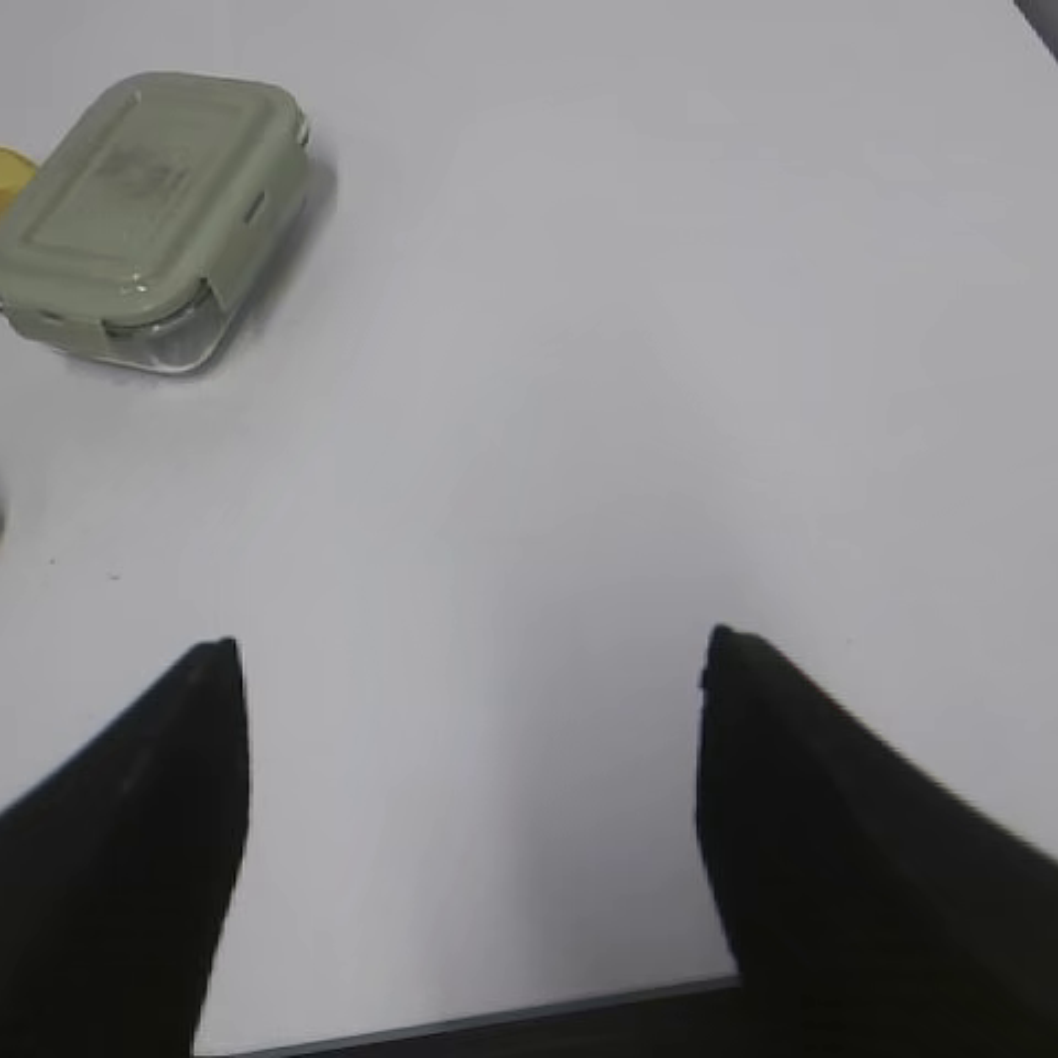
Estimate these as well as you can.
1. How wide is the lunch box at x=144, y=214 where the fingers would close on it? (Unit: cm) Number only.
10.4
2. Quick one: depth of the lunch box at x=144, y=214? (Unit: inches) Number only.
16.9
